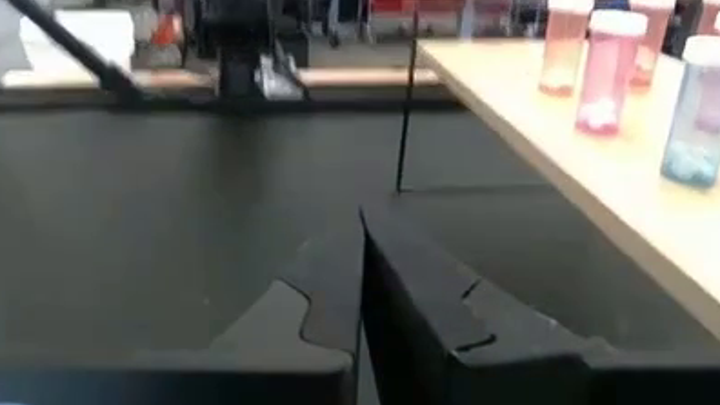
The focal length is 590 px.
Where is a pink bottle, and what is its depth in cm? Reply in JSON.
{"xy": [617, 26], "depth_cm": 29.6}
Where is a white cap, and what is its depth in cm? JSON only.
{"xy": [710, 51], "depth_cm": 23.9}
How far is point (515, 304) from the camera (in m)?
0.067
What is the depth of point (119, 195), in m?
0.552
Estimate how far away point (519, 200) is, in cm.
55.8
